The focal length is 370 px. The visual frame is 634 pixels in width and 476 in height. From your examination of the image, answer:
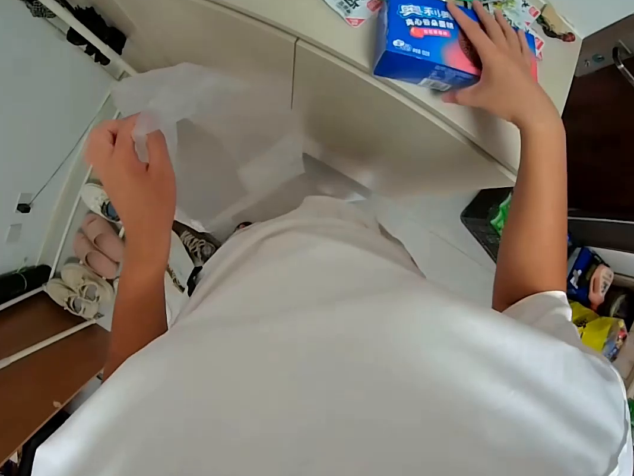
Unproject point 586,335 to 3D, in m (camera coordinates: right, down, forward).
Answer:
(1.086, 0.370, 1.133)

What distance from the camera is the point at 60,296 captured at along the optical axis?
125.7 centimetres

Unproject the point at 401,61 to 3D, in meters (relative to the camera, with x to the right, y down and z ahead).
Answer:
(0.105, -0.217, 0.405)

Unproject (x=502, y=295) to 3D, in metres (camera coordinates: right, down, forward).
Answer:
(0.235, 0.070, 0.418)

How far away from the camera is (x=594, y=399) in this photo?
18.3 cm

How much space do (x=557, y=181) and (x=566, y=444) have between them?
0.280 metres

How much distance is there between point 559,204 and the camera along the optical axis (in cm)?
34.6

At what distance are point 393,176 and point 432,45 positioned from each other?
122.3 cm

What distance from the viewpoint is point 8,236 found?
41.75 inches

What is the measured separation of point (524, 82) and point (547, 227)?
16.3 cm

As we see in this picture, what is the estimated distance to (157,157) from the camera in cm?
33.9

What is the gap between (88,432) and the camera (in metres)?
0.201

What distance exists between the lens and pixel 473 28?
356 mm

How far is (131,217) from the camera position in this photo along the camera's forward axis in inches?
13.66

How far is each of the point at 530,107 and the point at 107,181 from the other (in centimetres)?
45.8

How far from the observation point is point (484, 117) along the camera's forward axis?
478 millimetres
